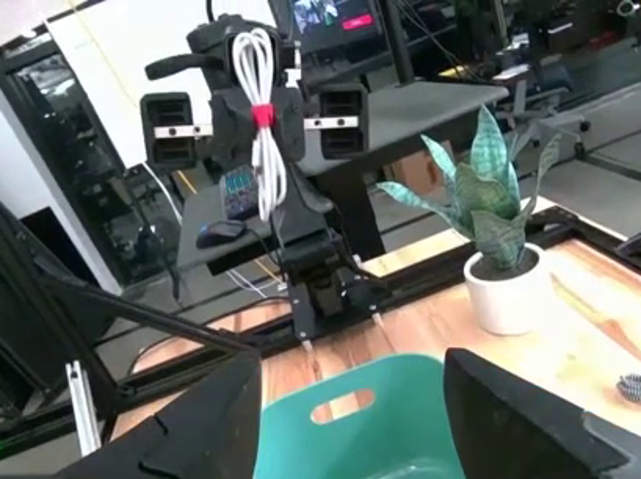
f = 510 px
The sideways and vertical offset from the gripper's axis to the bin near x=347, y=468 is 2 cm right and 28 cm down.
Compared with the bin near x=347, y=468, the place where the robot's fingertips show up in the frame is higher.
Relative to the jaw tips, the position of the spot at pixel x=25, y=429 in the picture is lower.
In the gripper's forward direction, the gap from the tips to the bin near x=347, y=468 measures 29 cm.
